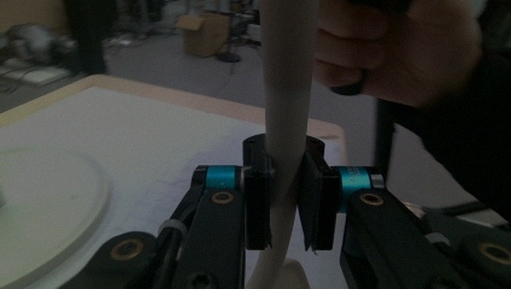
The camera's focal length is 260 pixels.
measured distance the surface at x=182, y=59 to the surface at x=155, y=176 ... 2.54 m
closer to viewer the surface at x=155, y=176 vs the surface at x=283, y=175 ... the surface at x=283, y=175
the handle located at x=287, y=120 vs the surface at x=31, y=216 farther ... the surface at x=31, y=216
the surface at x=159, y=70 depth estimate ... 2.34 m
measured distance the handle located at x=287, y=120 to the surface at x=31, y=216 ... 0.30 m
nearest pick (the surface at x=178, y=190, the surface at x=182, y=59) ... the surface at x=178, y=190
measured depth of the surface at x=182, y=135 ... 0.43 m
